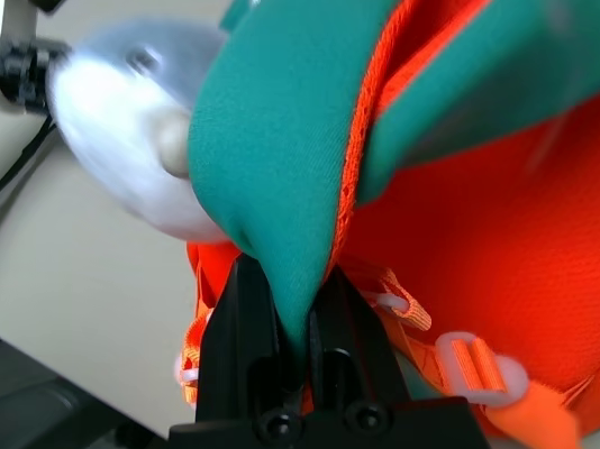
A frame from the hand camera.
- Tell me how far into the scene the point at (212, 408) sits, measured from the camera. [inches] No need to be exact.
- 3 in, roughly.
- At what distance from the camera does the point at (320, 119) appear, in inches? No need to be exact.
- Approximately 3 in.
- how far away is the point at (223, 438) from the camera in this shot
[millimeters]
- The depth is 64 mm.
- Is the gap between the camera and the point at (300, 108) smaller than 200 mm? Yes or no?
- Yes
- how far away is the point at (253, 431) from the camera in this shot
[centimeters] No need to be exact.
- The point at (253, 431) sits about 7 cm away.
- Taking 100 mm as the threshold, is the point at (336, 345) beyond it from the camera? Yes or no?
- No
